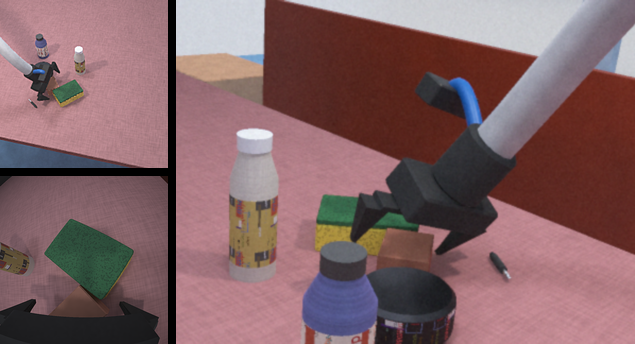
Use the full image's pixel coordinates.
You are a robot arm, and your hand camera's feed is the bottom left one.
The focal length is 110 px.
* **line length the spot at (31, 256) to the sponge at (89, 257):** 13.8 cm
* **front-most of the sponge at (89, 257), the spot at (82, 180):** The sponge at (89, 257)
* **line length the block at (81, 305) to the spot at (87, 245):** 7.3 cm
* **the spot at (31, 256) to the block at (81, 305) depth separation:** 8.9 cm
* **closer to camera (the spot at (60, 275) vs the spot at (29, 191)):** The spot at (60, 275)
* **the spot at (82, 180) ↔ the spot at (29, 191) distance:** 21.4 cm
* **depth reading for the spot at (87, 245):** 13.4 cm
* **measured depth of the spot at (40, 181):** 30.9 cm
